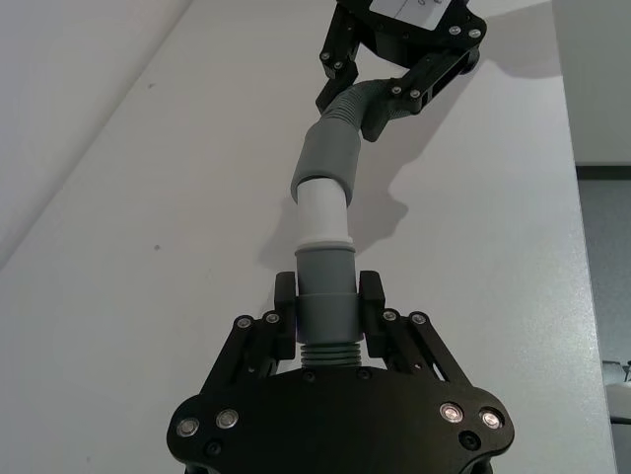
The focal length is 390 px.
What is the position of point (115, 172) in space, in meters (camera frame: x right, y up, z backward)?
(-0.193, 0.065, -0.375)

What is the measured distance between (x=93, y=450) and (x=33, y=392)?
0.062 meters

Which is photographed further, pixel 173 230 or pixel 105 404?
pixel 173 230

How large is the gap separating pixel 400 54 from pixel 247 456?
19.0 cm

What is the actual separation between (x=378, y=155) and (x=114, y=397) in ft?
0.891

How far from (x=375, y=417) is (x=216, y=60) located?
0.527 metres

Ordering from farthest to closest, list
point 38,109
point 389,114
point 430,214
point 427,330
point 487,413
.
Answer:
point 38,109
point 430,214
point 389,114
point 427,330
point 487,413

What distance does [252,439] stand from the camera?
0.085 meters

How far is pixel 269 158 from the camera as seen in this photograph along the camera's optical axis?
0.364 m

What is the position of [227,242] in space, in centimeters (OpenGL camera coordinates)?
(-6.8, -0.3, -30.1)

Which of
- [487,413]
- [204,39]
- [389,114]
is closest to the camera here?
[487,413]

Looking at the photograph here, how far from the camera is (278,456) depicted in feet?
0.267

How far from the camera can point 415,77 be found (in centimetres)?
18.5

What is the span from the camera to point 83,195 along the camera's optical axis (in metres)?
0.357

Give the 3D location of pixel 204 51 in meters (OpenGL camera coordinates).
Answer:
(-0.153, 0.259, -0.535)

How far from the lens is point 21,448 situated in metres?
0.217

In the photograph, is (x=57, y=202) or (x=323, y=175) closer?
(x=323, y=175)

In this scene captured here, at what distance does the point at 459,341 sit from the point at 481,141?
0.197 meters

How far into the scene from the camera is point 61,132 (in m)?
0.429

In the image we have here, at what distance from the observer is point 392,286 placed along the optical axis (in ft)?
0.856

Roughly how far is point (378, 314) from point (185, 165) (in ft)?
0.951

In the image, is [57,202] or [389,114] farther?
[57,202]

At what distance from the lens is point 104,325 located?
0.865 ft
